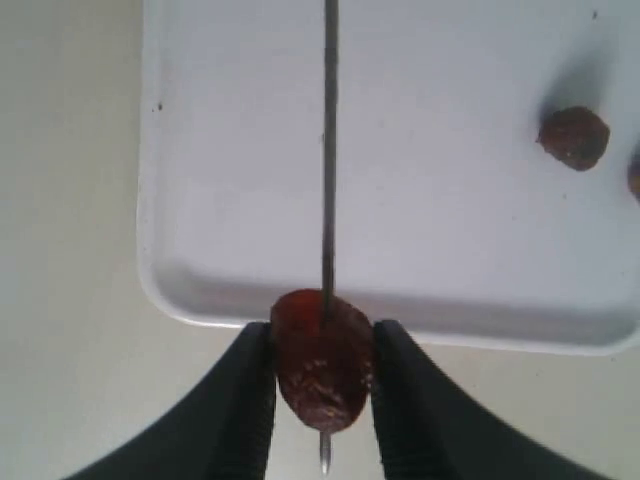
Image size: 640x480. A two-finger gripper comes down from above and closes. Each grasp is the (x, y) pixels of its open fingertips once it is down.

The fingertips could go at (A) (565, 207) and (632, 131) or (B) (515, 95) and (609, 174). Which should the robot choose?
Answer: B

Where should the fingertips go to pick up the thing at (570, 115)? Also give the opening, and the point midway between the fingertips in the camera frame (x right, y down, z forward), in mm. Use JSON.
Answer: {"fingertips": [[529, 172], [601, 97]], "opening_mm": 44, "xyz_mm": [111, -38, 223]}

